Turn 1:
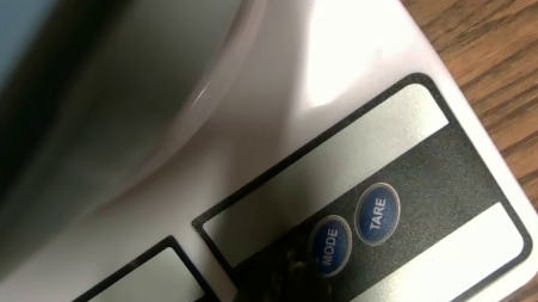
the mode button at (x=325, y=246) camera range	9.7 centimetres
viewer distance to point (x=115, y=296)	10.0 centimetres
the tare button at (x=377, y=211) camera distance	9.6 centimetres
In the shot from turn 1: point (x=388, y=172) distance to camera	9.5 centimetres
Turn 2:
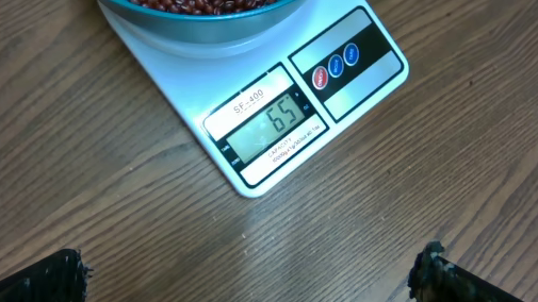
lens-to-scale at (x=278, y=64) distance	22.8 centimetres
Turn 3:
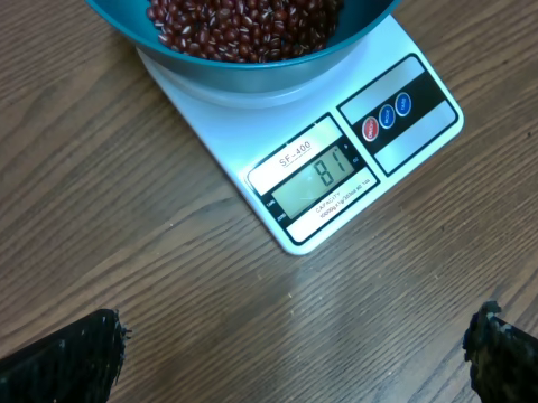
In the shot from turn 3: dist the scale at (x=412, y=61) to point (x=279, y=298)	17.7 centimetres
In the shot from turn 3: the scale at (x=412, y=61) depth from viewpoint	23.3 centimetres
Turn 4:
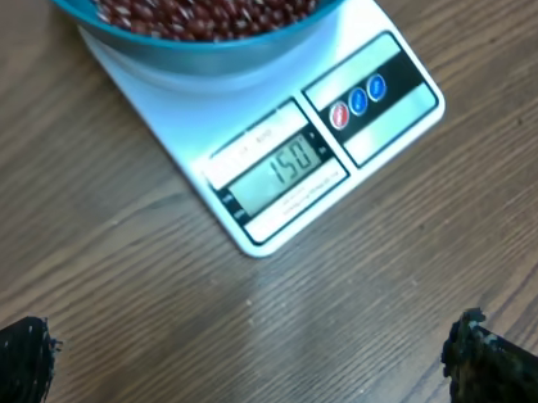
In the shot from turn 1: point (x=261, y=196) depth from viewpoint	9.6 centimetres
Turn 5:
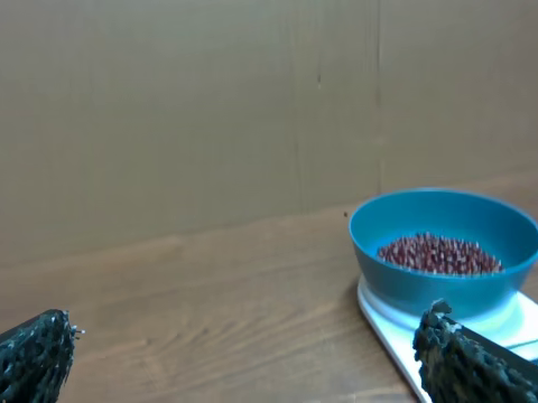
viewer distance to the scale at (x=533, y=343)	32.1 centimetres
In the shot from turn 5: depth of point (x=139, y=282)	51.0 centimetres
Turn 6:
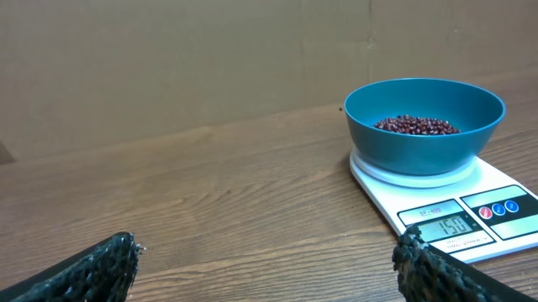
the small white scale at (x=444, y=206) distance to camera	28.4 centimetres
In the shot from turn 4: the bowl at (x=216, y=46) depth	14.8 centimetres
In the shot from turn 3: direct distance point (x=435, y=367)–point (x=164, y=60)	23.4 centimetres
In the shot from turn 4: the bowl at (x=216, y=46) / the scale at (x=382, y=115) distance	12.9 centimetres
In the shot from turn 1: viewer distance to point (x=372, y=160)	9.4 centimetres
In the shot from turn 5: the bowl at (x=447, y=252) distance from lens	39.6 centimetres
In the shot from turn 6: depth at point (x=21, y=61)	50.3 centimetres
